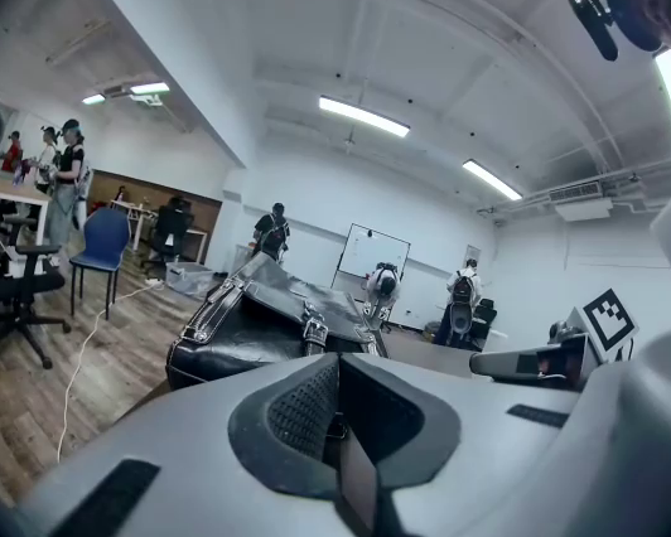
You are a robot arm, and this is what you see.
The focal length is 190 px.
The camera is separated from the spot at pixel 473,117 by 6 feet.
The camera sees the spot at pixel 302,93 at a depth of 8 feet.
The depth at the spot at pixel 246,95 is 7 feet.
